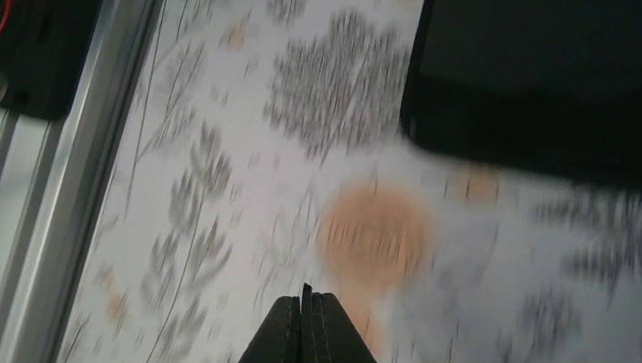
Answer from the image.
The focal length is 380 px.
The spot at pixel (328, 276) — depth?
15 cm

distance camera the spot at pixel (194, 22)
17 cm

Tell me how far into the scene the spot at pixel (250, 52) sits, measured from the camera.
16 cm

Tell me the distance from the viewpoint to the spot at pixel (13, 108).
17 cm

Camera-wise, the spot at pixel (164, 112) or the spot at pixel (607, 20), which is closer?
the spot at pixel (607, 20)

